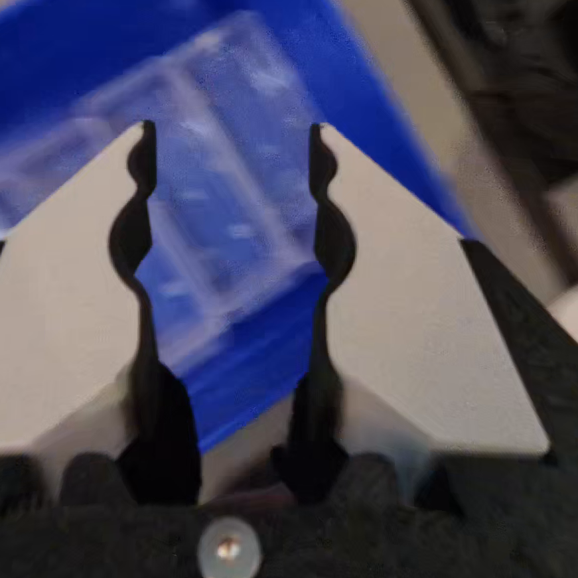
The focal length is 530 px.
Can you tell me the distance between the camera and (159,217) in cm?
32.6

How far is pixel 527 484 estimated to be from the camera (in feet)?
0.220

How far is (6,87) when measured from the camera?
0.257m

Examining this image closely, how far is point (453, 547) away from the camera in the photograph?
0.188 ft

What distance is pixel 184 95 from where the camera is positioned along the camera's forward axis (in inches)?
12.33

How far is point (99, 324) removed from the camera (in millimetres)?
77

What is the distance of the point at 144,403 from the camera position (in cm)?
7.7
